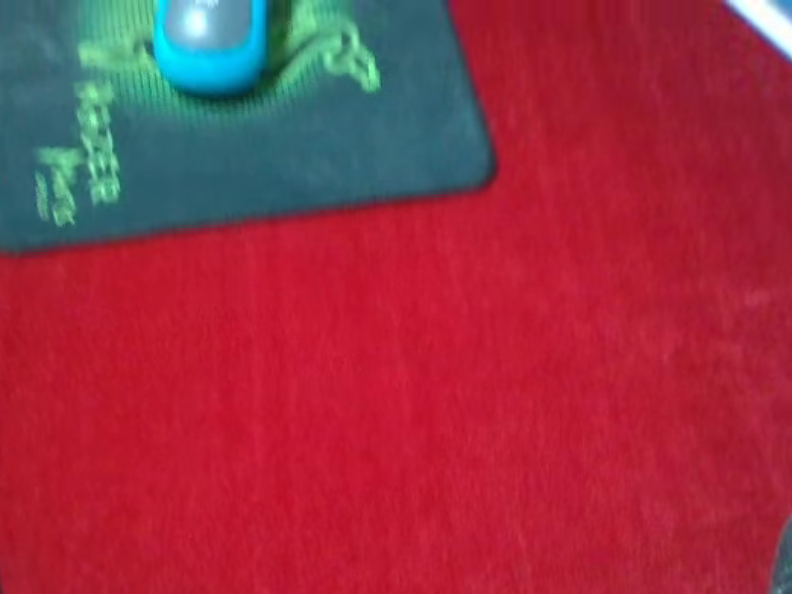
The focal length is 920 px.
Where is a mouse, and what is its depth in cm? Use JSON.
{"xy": [208, 41], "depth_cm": 43.9}
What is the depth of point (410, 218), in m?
0.432
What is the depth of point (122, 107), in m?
0.457
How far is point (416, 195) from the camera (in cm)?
43.7
